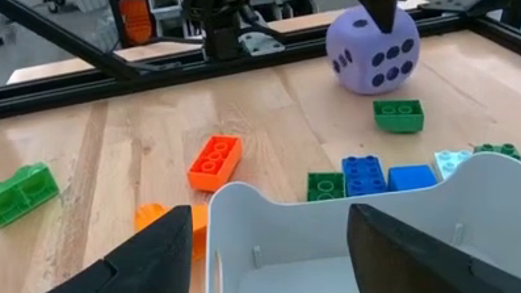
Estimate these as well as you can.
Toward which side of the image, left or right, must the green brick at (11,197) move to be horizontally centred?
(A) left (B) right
B
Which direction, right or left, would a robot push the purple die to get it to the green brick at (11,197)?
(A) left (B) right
A
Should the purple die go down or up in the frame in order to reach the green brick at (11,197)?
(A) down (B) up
A
